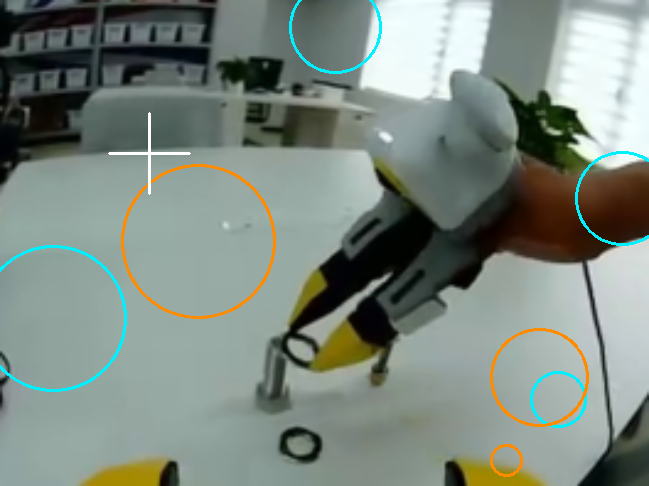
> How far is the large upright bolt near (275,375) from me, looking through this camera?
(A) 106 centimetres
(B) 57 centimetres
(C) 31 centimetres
(C) 31 centimetres
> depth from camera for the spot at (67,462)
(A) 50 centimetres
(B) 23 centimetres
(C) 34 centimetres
(B) 23 centimetres
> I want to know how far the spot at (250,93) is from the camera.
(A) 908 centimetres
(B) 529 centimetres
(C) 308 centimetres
(C) 308 centimetres
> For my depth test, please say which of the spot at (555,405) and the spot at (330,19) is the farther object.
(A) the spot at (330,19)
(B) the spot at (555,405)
(A) the spot at (330,19)
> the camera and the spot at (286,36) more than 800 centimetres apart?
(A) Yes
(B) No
(B) No
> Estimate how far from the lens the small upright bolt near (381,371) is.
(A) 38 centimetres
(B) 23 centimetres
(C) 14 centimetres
(A) 38 centimetres
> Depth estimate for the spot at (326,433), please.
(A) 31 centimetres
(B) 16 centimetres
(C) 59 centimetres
(A) 31 centimetres
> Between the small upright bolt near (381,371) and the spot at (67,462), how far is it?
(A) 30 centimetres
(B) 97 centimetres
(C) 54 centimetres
(A) 30 centimetres
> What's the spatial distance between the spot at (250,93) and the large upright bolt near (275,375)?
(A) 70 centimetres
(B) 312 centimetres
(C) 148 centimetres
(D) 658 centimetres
(B) 312 centimetres
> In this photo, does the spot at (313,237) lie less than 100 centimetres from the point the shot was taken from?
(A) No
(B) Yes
(B) Yes
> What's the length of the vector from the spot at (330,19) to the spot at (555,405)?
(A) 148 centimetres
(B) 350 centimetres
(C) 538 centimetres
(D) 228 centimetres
(C) 538 centimetres
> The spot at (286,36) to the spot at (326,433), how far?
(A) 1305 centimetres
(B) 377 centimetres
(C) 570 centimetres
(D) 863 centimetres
(C) 570 centimetres
